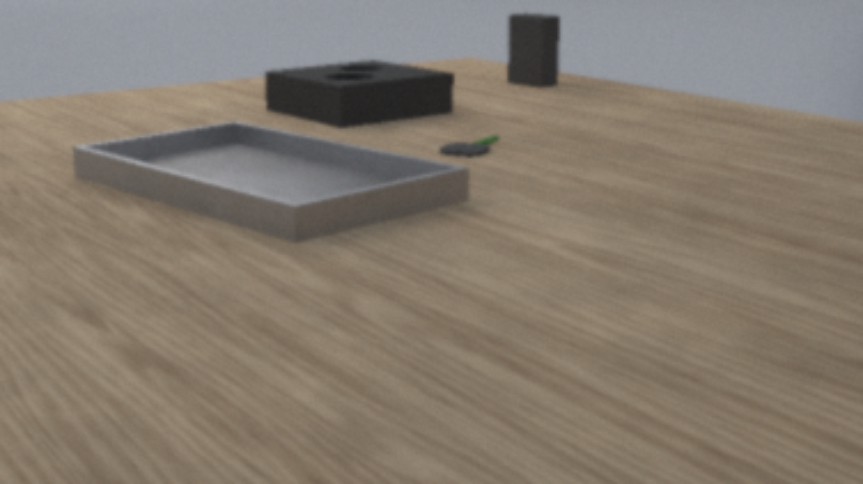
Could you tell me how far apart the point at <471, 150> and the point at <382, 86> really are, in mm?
118 millimetres
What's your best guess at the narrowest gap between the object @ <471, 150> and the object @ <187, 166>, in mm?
70 millimetres
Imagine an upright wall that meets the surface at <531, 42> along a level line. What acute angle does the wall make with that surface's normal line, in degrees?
90°
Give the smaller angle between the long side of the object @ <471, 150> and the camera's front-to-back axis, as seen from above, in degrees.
28°
